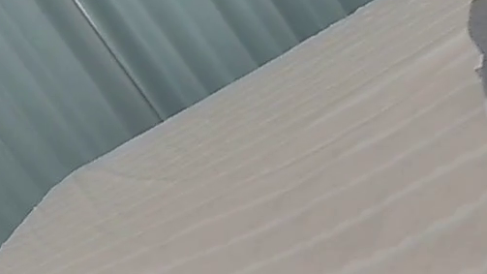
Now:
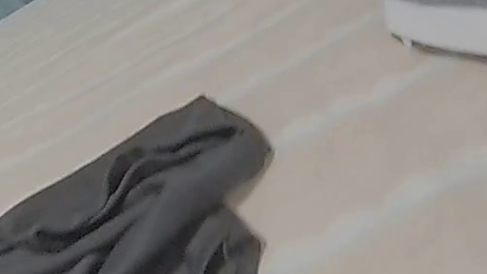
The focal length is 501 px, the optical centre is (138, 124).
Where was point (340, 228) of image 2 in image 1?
[459, 210]
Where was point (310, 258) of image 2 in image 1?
[446, 223]
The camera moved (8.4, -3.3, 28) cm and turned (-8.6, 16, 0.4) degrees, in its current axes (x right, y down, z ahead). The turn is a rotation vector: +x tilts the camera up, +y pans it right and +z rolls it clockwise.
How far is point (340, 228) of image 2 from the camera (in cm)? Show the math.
Match in image 1: (459, 210)
Lens distortion: too large to triangulate
Depth ~ 19.6 cm
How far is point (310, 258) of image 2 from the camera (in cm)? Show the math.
Match in image 1: (446, 223)
Lens distortion: too large to triangulate
Depth ~ 19.3 cm
